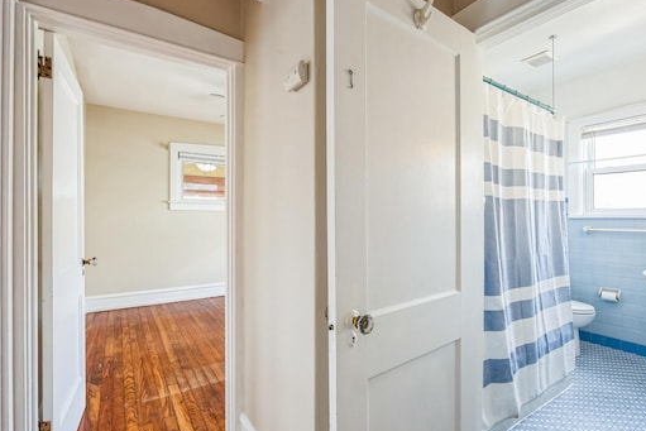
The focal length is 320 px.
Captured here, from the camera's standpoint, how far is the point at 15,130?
4.23ft

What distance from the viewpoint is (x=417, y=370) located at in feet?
3.61

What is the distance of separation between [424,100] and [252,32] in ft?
3.26

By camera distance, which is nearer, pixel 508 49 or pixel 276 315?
pixel 276 315

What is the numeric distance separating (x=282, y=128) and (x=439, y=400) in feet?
3.95

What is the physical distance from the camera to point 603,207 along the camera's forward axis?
9.39ft

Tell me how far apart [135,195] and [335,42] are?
4300 mm

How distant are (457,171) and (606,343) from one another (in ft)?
9.33

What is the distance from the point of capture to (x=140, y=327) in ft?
11.8

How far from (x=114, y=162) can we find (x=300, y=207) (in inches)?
159

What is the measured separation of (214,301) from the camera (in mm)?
4657

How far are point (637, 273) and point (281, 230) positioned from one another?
3.13 m

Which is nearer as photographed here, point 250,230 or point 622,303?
point 250,230

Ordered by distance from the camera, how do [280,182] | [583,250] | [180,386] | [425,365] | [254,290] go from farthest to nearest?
[583,250] > [180,386] > [254,290] > [280,182] > [425,365]

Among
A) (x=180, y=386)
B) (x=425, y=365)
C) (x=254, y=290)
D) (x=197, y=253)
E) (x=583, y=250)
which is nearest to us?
(x=425, y=365)

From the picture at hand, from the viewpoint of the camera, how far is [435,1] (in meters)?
1.43

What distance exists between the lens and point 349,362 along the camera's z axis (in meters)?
0.91

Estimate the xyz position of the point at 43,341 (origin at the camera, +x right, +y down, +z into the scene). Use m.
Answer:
(-1.12, 0.51, 1.41)

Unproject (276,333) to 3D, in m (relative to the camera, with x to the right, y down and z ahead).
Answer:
(-0.19, 0.49, 1.36)

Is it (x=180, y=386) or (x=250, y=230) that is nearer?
(x=250, y=230)

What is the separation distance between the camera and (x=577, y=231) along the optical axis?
299 centimetres

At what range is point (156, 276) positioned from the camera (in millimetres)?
4538

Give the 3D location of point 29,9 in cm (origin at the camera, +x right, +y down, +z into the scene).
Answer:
(-108, -77, 133)
